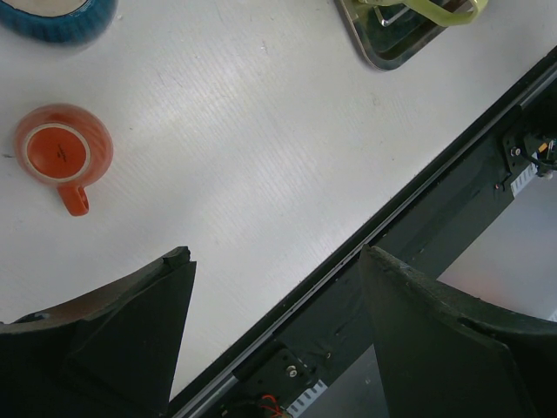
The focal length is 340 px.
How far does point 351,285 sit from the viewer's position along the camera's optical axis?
433mm

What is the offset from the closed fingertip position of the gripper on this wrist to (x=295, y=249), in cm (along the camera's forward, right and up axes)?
(23.1, 1.8, -2.2)

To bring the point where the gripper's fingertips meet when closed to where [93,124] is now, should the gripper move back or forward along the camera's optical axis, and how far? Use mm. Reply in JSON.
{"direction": "forward", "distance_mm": 94}

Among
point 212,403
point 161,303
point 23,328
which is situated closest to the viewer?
point 23,328

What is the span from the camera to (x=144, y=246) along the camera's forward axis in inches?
12.18

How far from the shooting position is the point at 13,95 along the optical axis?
0.244 m

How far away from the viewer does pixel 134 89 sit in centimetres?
27.5

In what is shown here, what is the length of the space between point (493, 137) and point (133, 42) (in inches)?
18.50

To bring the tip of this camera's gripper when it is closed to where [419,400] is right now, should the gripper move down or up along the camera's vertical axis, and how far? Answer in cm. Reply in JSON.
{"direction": "down", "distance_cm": 3.0}

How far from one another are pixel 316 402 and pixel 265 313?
177mm

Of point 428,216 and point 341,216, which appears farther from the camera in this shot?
point 428,216

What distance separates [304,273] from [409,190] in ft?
0.577

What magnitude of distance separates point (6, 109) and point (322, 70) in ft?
0.877

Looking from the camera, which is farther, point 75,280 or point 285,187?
point 285,187

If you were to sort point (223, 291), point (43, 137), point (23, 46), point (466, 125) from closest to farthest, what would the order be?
point (43, 137)
point (23, 46)
point (223, 291)
point (466, 125)

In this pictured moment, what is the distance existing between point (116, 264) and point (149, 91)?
0.499ft

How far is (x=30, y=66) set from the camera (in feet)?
0.800

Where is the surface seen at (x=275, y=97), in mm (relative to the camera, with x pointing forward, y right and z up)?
(327, -5, 112)

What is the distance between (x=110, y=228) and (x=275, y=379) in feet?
0.873

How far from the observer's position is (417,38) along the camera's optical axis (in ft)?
1.228

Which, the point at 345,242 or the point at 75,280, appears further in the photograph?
the point at 345,242

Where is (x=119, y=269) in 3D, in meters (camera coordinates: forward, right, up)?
(0.305, -0.145, -0.050)

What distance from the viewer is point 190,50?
0.935 feet

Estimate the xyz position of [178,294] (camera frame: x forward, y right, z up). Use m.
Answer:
(0.128, -0.038, -0.030)

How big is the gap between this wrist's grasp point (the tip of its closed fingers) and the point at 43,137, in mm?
175

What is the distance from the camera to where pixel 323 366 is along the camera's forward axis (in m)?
0.443

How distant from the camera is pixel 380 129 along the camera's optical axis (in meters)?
0.389
